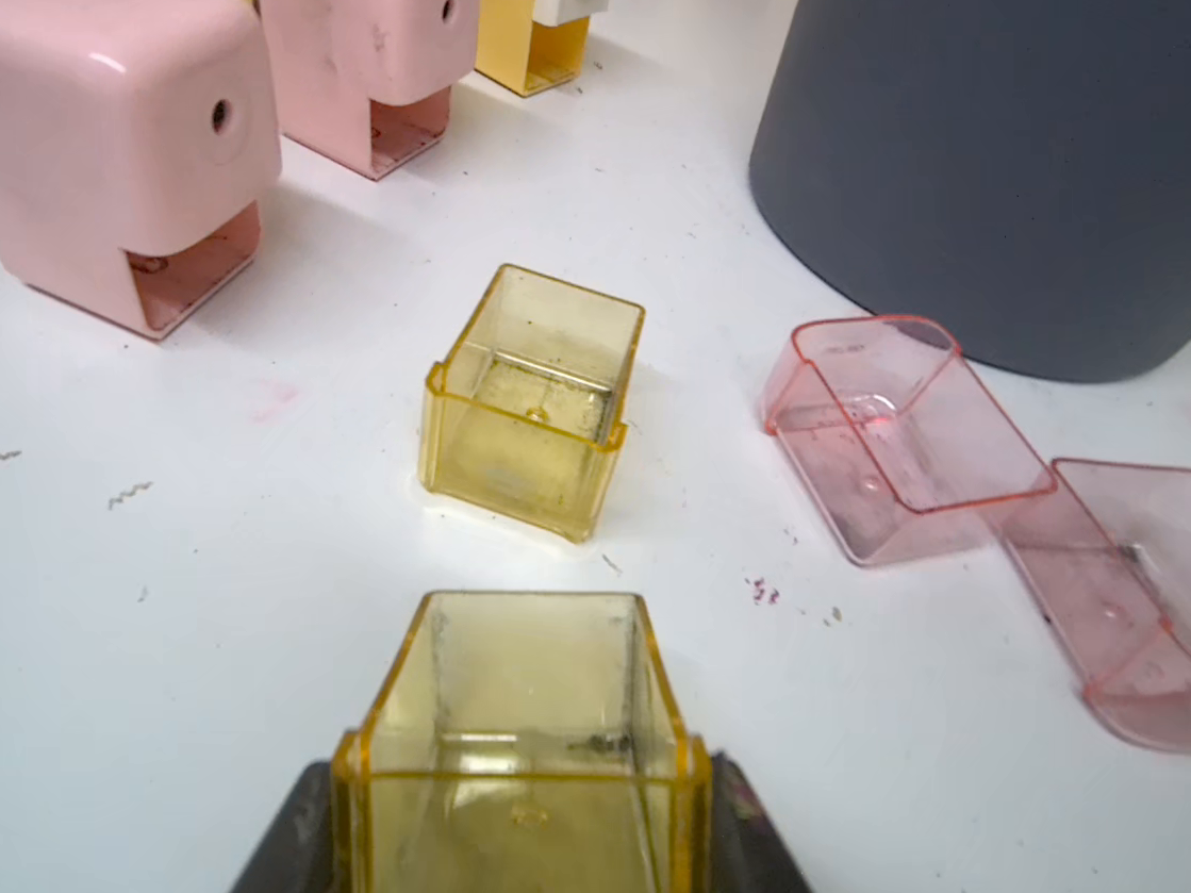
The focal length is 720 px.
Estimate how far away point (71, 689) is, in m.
0.148
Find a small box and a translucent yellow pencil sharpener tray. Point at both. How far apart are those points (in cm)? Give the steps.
Small box: at (911, 456), depth ≈ 22.2 cm
Translucent yellow pencil sharpener tray: at (528, 384), depth ≈ 22.0 cm
Gap across the image ≈ 12.0 cm
Depth gap = 22.2 - 22.0 = 0.2 cm
Distance = sqrt(gap across the image^2 + depth gap^2) = sqrt(12.0^2 + 0.2^2) = 12.0 cm
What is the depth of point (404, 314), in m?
0.241
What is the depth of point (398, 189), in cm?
29.6
